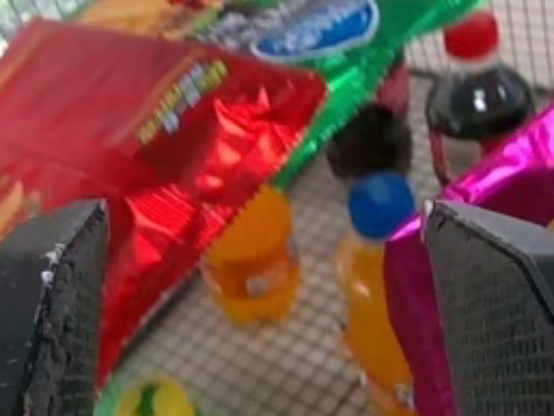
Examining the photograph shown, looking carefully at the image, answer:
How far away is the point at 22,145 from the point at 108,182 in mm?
61

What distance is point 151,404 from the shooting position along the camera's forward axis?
31.8cm

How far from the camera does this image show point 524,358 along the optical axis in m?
0.08

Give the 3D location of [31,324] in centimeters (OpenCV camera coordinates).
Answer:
(-2.1, 1.0, 7.0)

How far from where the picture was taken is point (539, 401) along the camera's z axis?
0.08 meters

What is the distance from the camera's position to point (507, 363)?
0.274 feet

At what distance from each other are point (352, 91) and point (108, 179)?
0.312 ft

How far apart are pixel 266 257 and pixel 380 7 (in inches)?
6.74

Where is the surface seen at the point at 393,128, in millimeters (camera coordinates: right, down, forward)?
(71, -49, 532)

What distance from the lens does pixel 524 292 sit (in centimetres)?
7.9

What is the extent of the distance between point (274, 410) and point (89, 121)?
0.760 ft

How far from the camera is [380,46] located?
1.056 feet

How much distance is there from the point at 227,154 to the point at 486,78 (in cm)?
23.9

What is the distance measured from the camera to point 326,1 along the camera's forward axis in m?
0.36

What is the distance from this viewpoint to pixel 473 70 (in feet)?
1.51

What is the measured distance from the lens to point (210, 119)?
0.905 ft

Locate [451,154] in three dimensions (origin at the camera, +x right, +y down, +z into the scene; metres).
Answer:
(0.093, -0.029, 0.468)

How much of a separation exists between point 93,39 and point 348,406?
0.788 ft
